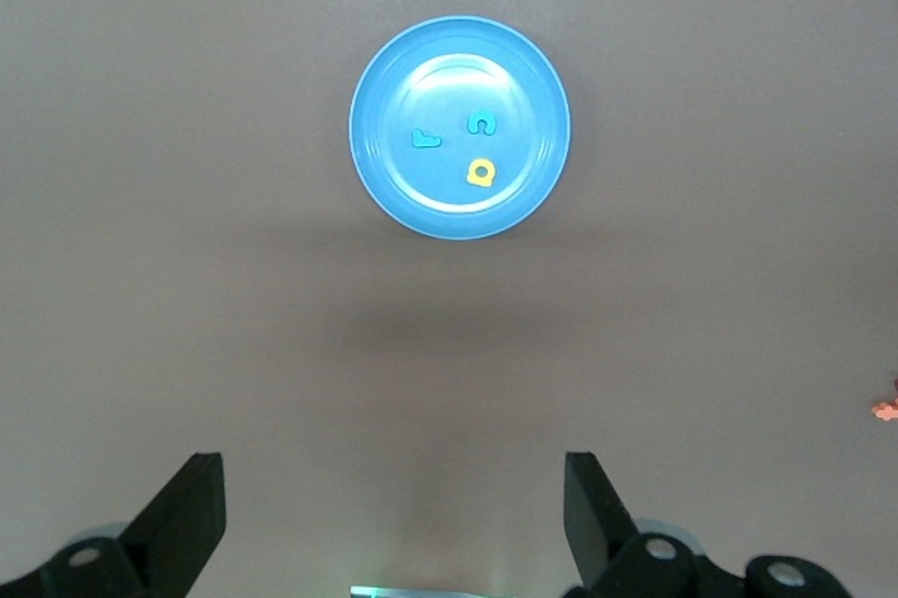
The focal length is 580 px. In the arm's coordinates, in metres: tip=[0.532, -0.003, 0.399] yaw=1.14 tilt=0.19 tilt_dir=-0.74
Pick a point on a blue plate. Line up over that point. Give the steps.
Blue plate: pixel (460, 117)
Going straight down, the gripper lands at: (445, 198)
Error right in the image ≈ 0.015 m
Error up in the image ≈ 0.075 m
Image right, in the arm's axes = (cos(yaw), sin(yaw)) = (cos(1.14), sin(1.14)) = (0.418, 0.909)
Image up, in the arm's axes = (-sin(yaw), cos(yaw)) = (-0.909, 0.418)
Move = error right * image right + error up * image up = 0.015 * (0.418, 0.909) + 0.075 * (-0.909, 0.418) = (-0.062, 0.045) m
New position = tip + move = (0.532, -0.003) + (-0.062, 0.045) = (0.470, 0.042) m
Length of the move = sqrt((-0.062)^2 + 0.045^2) = 0.077 m
Lined up to begin with (within 0.02 m)? 0.077 >= 0.02, so no
